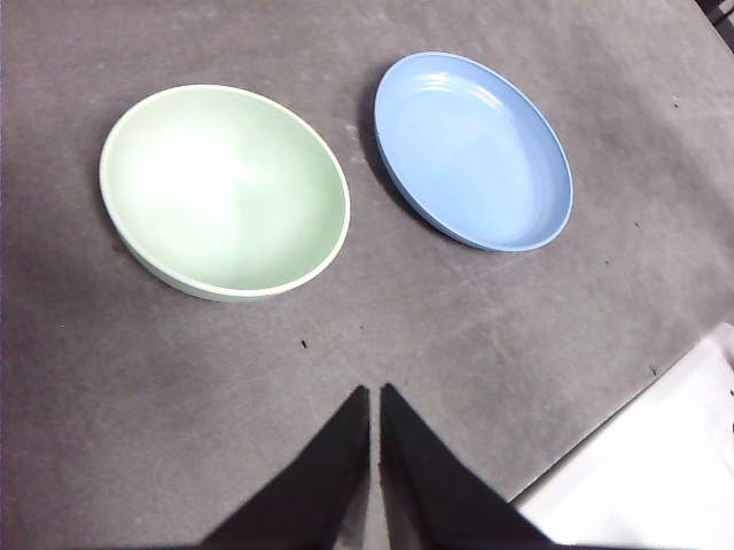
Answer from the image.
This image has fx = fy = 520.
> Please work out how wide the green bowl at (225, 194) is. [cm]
About 13.7 centimetres.
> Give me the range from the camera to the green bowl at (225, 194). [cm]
About 34.4 centimetres.
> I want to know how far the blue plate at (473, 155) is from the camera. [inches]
About 18.6 inches.
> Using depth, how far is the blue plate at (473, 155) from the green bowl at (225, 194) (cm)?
About 23.4 centimetres.
